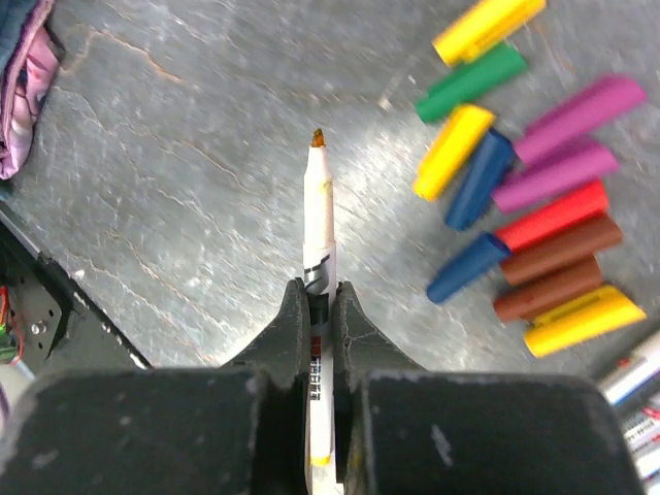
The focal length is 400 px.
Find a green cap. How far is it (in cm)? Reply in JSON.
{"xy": [472, 79], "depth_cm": 15.2}
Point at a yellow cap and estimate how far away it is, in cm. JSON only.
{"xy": [603, 309], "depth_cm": 14.9}
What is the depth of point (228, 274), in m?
0.239
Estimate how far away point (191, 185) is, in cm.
23.7
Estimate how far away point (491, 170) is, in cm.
15.5
